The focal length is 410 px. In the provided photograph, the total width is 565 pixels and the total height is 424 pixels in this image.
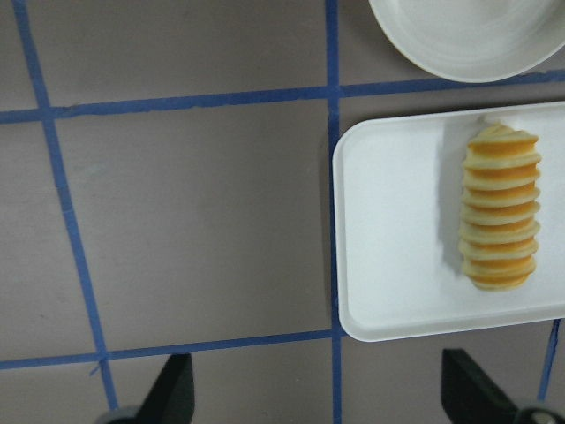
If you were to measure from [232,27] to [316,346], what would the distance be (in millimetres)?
317

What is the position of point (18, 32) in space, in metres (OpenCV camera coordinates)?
(-0.204, -0.139, 0.313)

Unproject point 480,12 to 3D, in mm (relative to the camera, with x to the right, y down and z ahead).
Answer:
(159, -162, 330)

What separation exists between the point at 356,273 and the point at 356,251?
2.4 cm

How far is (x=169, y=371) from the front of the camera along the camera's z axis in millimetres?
131

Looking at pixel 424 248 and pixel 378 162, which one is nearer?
pixel 378 162

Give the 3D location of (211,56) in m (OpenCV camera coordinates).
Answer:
(-0.058, -0.127, 0.329)

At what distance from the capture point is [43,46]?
0.318 metres

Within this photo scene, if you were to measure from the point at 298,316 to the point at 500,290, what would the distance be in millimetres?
194

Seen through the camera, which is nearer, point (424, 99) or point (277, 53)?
point (277, 53)

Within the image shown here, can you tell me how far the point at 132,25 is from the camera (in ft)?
1.041

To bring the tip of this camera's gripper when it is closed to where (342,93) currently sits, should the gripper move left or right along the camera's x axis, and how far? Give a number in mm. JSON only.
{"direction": "right", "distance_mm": 38}

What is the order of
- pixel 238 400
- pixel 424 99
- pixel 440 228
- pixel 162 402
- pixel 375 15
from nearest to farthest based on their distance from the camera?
pixel 162 402
pixel 375 15
pixel 424 99
pixel 440 228
pixel 238 400

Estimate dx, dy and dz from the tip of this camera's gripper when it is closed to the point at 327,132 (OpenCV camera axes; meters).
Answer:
(0.026, -0.128, 0.197)

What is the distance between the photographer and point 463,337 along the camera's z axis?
44.3cm

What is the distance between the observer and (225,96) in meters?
0.341

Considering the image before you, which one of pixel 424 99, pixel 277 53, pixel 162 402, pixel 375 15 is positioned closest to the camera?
pixel 162 402

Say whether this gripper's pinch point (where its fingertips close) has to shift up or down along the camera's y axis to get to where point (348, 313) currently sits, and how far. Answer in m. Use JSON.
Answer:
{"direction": "down", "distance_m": 0.043}

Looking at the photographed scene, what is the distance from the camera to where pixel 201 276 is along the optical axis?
0.395 meters

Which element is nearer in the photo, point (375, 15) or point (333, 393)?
point (375, 15)

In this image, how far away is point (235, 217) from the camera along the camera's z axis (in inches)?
14.87

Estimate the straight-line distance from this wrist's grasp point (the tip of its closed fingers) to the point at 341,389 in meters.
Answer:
0.330

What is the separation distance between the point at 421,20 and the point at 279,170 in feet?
0.550

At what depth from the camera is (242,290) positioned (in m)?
0.404

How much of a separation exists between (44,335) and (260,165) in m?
0.274

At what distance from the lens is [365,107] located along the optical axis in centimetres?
35.3

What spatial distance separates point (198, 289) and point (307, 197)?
5.50 inches
